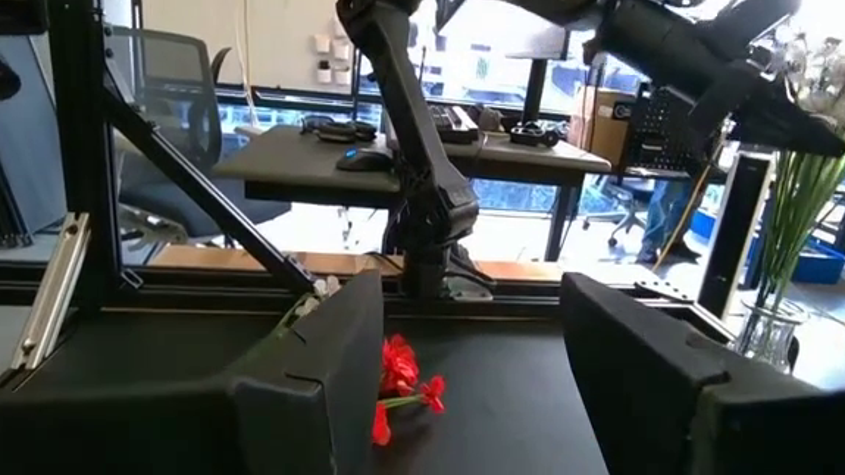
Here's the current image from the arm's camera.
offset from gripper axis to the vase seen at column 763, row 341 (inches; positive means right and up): (10.2, -7.4)
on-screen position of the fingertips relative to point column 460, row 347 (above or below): above
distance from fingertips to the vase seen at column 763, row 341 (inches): 15.8
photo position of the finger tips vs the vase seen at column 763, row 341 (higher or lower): higher
